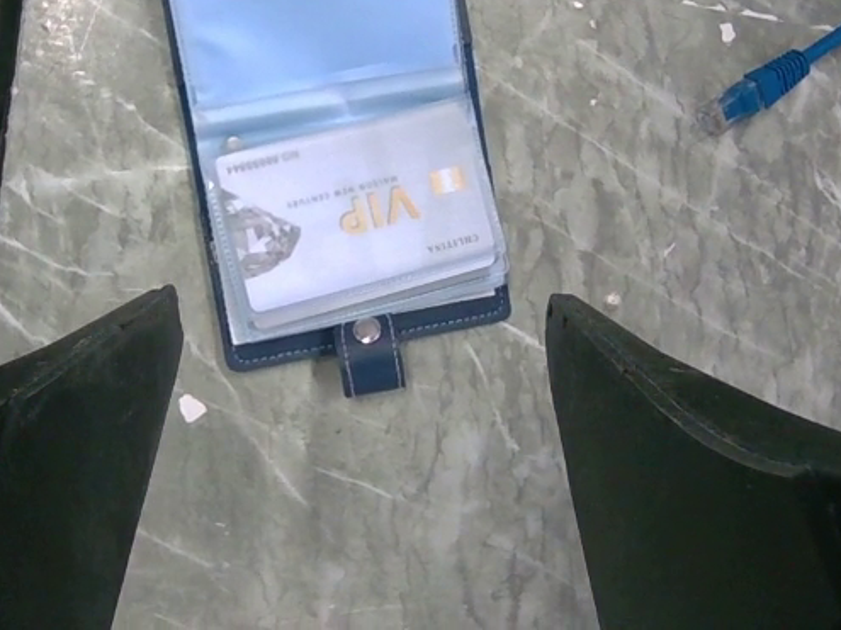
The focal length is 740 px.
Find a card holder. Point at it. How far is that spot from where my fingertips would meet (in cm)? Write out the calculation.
Where the fingertips would meet: pixel (358, 311), depth ≈ 14.9 cm
Card holder: pixel (321, 51), depth ≈ 24.9 cm
Ahead = object depth − fingertip depth = 24.9 − 14.9 = 10.0 cm
Right of the fingertips ≈ -1.6 cm
Down from the fingertips ≈ -7.5 cm
Distance = √(ahead² + right² + down²) = √(10.0² + (-1.6)² + (-7.5)²) = 12.6 cm
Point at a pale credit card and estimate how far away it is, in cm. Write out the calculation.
Position in the image: (361, 218)
Opposite edges: (230, 244), (486, 182)
Apparent span = √((486 − 230)² + (244 − 182)²) = 263 px
Real span ≈ 9.0 cm
Distance from the camera = focal length × real span ÷ apparent span = 740 × 9.0 ÷ 263 = 25.3 cm
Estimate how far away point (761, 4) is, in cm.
28.2
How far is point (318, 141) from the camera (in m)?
0.250
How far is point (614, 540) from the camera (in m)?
0.104
